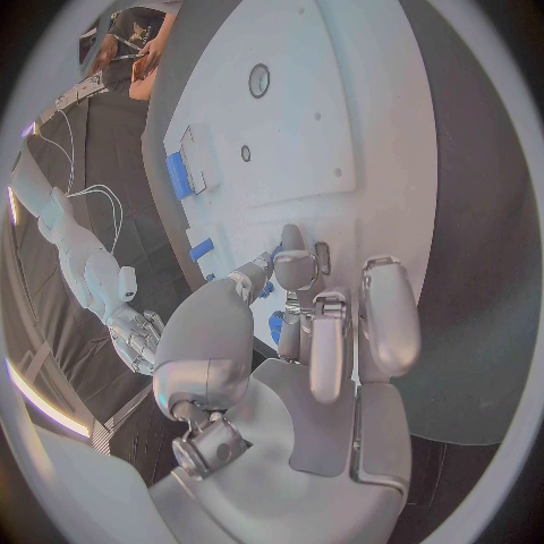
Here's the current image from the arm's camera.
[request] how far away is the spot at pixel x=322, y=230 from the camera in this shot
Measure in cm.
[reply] 10.8 centimeters
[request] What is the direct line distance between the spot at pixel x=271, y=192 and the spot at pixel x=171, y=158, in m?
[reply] 0.184 meters
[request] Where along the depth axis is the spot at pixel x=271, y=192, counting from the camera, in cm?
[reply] 12.1 centimeters
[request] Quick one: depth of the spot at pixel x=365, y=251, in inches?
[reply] 3.8 inches
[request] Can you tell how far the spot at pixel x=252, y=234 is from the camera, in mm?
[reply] 169 millimeters
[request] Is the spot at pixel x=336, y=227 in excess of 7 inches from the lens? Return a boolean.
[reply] false
